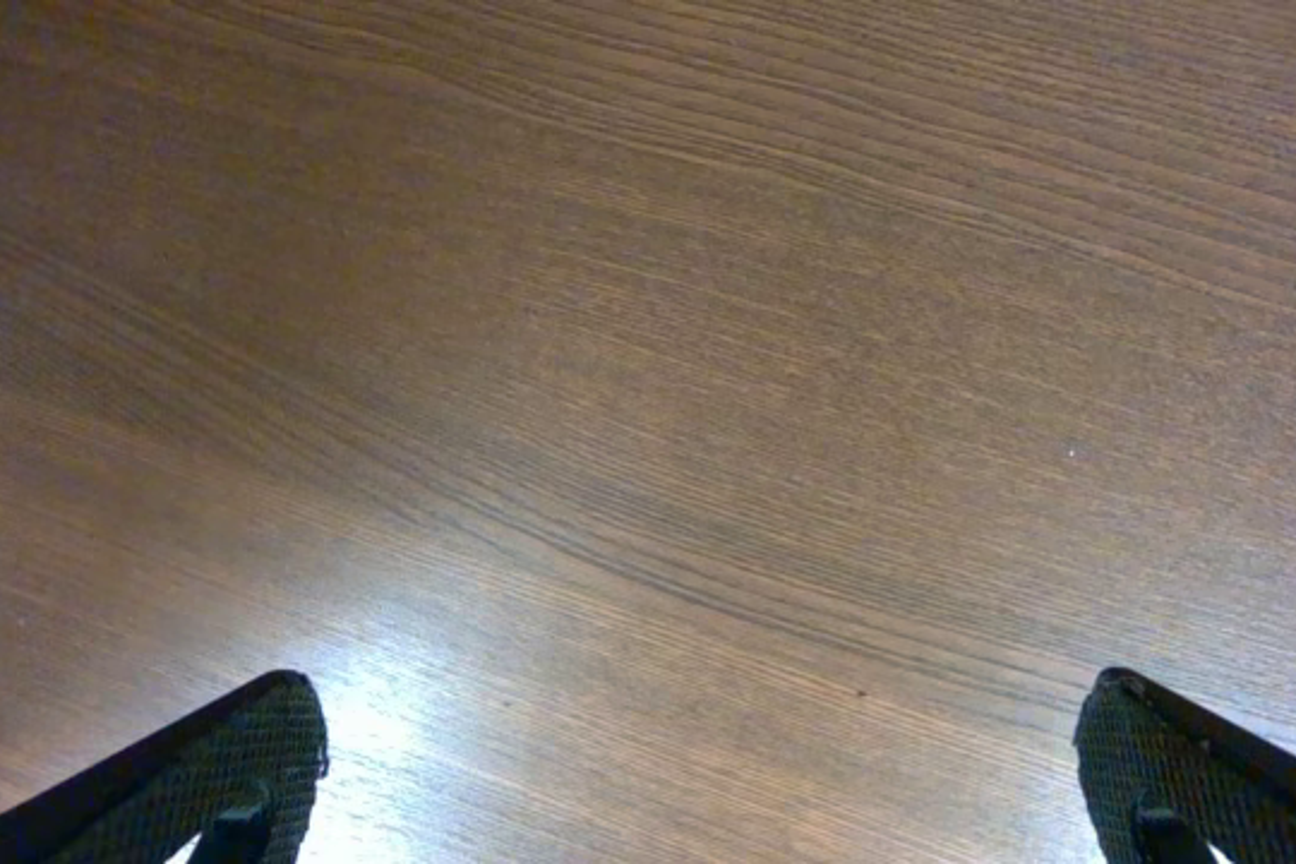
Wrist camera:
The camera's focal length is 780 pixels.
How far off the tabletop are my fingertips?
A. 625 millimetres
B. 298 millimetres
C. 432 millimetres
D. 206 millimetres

D.

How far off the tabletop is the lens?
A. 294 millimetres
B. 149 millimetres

A.

